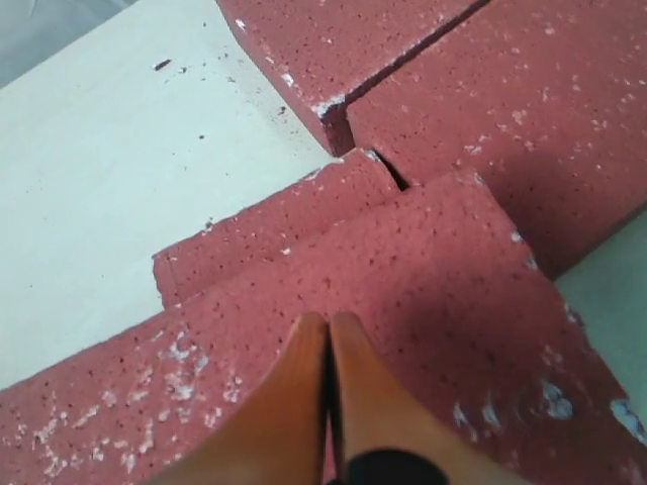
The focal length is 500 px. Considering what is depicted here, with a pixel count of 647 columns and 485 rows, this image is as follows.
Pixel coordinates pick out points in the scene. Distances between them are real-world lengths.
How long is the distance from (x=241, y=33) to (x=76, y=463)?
0.230 metres

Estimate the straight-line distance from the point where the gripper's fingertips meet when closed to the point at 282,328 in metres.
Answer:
0.045

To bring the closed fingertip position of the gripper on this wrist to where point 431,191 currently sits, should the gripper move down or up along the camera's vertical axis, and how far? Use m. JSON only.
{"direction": "up", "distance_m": 0.042}

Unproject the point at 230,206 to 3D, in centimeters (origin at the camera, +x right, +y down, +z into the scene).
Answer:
(-5.4, -0.8, 29.3)

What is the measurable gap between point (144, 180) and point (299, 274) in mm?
182

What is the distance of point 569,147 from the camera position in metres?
0.215

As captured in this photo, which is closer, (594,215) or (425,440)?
(425,440)

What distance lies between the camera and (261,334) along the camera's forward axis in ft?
0.533

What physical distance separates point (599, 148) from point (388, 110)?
9.2 centimetres

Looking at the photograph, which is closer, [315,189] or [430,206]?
[430,206]

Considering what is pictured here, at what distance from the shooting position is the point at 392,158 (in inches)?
9.01

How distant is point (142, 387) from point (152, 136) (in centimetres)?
20.0

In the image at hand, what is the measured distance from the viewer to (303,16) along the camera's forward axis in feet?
0.887

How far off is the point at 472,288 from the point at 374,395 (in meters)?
0.088

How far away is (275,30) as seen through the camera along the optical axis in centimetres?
27.1

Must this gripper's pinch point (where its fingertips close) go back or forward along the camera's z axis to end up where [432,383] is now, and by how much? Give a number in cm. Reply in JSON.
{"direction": "forward", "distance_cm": 3.0}

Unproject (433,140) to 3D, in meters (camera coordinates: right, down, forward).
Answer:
(0.051, -0.036, 0.228)

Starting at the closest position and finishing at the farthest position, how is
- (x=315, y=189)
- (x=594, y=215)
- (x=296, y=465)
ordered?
(x=296, y=465), (x=594, y=215), (x=315, y=189)

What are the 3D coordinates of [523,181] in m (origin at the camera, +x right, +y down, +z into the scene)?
(0.086, -0.016, 0.213)

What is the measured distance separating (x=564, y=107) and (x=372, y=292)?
0.429 ft

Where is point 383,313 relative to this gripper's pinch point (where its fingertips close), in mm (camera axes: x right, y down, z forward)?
(18, -2, 40)

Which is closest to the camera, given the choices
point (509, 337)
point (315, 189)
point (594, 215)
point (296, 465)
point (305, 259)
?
point (296, 465)

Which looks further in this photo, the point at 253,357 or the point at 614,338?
the point at 614,338

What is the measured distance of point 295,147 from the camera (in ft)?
0.985

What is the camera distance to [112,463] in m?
0.156

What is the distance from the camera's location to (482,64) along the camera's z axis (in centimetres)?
23.8

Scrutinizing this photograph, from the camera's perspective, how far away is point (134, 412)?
0.527 feet
